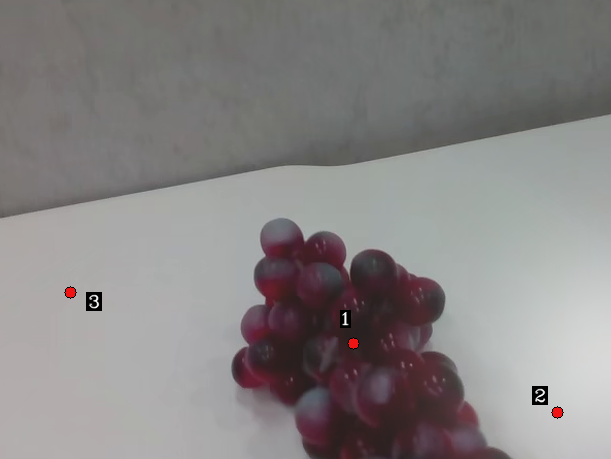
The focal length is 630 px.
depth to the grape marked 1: 0.22 meters.
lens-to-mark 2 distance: 0.23 meters.
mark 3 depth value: 0.37 meters.
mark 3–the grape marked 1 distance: 0.22 meters.
